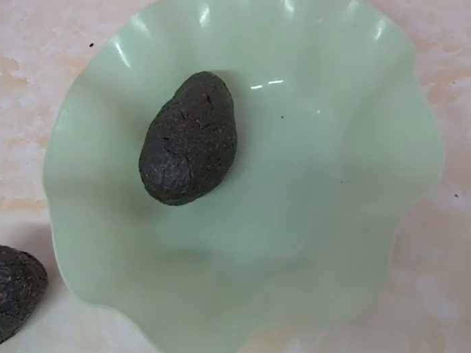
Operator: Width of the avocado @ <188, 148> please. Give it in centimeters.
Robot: 5.5 cm, roughly.
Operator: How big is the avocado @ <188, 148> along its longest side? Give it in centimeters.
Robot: Somewhere around 8.1 cm.
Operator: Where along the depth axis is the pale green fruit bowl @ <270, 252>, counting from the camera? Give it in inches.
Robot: It's about 10.9 in away.
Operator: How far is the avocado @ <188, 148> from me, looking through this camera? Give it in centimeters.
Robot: I'd say 27.4 cm.
